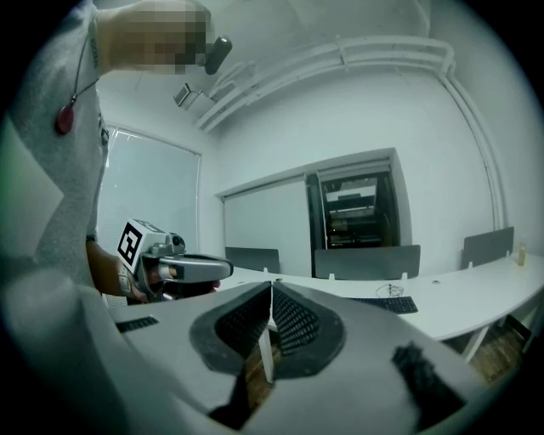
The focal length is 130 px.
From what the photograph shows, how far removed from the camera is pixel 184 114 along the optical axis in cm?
133.2

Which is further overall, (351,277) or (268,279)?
(268,279)

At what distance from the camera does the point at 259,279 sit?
108.4 cm

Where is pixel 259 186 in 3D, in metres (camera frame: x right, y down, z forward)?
(-0.181, -0.380, 1.559)

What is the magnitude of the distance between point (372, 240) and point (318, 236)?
0.548m

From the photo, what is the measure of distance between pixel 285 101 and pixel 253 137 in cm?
61.5

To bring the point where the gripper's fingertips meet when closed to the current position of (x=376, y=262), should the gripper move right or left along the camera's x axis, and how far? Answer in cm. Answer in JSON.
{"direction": "right", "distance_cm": 74.0}

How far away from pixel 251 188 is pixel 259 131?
743 millimetres

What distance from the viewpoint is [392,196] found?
0.955 metres

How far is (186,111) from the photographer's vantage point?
4.455ft

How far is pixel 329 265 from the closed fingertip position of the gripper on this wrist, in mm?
990

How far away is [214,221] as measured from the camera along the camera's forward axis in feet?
5.713

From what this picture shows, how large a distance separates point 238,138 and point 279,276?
1.846 meters

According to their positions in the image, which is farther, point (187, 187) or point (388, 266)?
point (187, 187)

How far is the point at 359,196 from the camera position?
3.701 feet

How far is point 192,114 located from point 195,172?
97.2cm

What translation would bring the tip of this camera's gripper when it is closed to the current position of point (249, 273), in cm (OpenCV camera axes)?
(-24.9, 52.7, 113.8)

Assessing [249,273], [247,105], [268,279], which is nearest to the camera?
[268,279]

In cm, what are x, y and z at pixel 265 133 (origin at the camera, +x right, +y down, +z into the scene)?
(-10.4, -100.3, 138.1)

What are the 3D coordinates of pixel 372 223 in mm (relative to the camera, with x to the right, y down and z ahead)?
(954, 59, 1063)

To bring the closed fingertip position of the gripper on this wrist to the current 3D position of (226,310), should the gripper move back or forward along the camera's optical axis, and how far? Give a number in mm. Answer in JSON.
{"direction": "back", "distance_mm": 45}

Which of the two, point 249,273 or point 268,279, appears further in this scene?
point 249,273

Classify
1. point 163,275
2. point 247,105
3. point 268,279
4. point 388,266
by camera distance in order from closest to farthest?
point 163,275 → point 388,266 → point 268,279 → point 247,105

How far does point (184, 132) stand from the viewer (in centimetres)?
137.2

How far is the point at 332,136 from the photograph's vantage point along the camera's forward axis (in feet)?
3.276

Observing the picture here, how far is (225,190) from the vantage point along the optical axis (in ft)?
5.472

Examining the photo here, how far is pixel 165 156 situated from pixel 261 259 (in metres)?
1.690
